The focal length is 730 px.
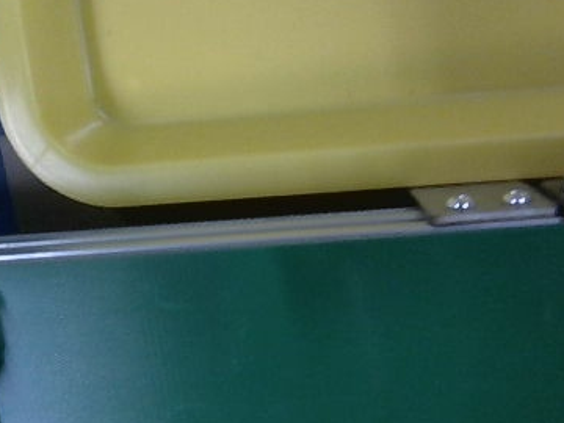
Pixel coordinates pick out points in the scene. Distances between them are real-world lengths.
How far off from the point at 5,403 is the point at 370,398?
11.0 cm

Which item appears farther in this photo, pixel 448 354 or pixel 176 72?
pixel 176 72

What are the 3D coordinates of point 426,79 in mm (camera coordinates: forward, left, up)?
(255, -48, 44)

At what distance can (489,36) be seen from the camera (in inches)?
9.90

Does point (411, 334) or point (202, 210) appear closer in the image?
point (411, 334)

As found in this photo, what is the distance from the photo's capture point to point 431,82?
0.255 metres

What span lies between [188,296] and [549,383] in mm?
102

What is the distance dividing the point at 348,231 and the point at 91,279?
0.074 metres

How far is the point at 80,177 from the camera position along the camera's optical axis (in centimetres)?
23.6

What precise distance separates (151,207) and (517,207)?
0.122 meters

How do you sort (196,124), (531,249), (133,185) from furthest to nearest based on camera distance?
(196,124) > (133,185) > (531,249)

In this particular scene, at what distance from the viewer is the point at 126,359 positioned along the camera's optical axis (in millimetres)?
209

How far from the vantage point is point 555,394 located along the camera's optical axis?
0.677 ft

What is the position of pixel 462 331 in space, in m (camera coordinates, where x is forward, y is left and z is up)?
(0.203, -0.049, -0.033)

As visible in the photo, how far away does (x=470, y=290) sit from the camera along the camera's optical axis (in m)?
0.201

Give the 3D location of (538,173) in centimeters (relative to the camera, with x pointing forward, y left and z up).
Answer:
(23.2, -7.7, 1.1)

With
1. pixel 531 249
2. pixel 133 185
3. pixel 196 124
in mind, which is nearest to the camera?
pixel 531 249

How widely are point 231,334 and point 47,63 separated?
109 millimetres

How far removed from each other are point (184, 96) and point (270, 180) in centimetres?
4.9

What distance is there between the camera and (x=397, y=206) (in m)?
0.238

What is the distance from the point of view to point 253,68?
256mm

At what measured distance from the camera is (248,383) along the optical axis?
0.210 metres
